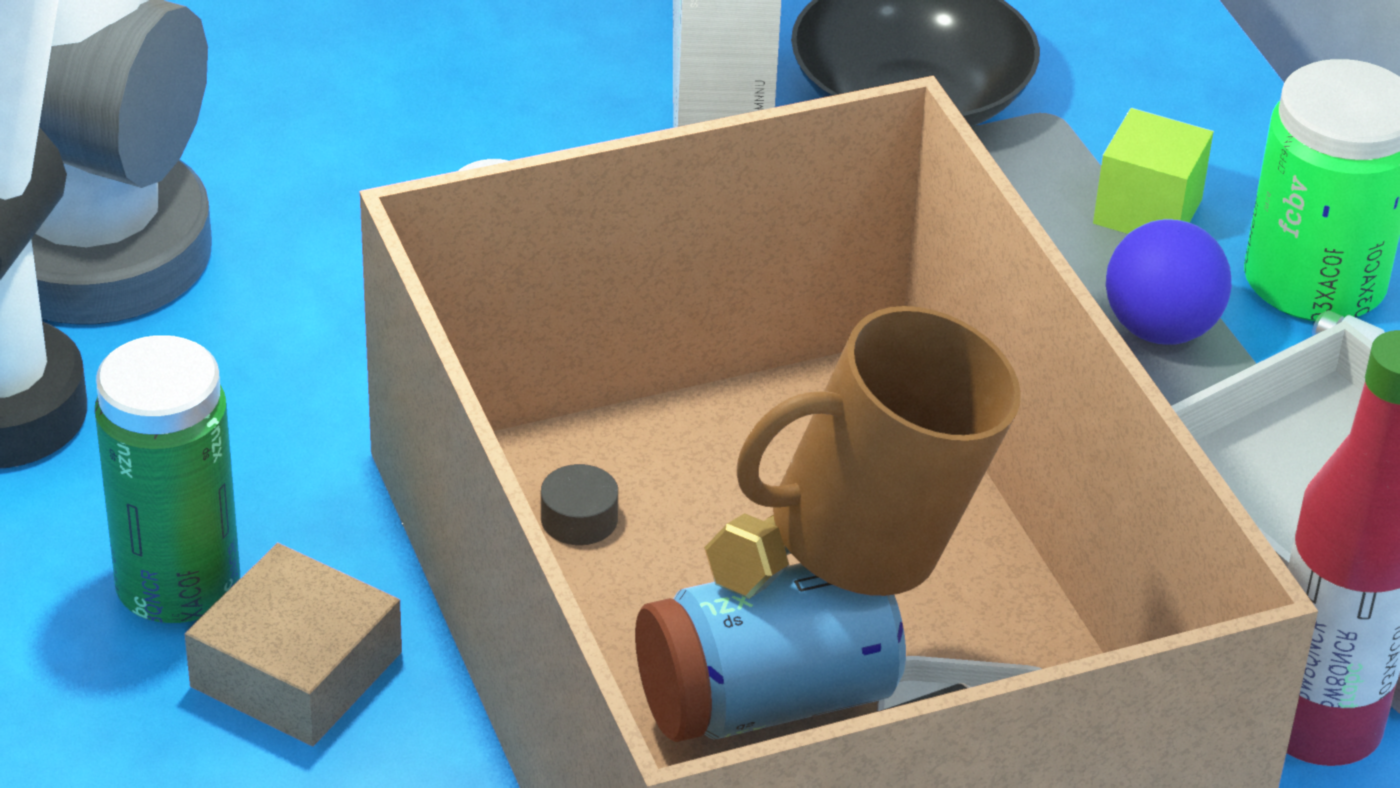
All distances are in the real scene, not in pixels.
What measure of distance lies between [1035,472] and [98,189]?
513mm

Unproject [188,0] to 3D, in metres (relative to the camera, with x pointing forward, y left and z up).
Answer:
(1.985, 0.308, 0.237)

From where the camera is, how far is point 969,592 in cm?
162.4

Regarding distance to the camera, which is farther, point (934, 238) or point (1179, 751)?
point (934, 238)

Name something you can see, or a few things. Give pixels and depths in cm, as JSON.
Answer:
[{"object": "jar", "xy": [1328, 192], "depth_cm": 173.2}]

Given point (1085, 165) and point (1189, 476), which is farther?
point (1085, 165)

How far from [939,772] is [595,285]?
0.396m

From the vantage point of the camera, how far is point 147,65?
66.16 inches

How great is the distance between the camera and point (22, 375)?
1.659 m

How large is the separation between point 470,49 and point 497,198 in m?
0.375

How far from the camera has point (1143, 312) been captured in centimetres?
173.9

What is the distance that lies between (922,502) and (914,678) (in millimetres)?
150

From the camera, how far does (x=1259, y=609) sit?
1.422 m

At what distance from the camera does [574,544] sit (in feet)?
5.375

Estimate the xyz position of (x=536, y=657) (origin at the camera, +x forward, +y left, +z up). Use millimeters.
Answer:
(1434, 71, -115)

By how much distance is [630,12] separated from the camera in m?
1.992

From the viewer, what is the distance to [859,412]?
1.434 meters

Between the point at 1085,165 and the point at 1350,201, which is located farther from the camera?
the point at 1085,165
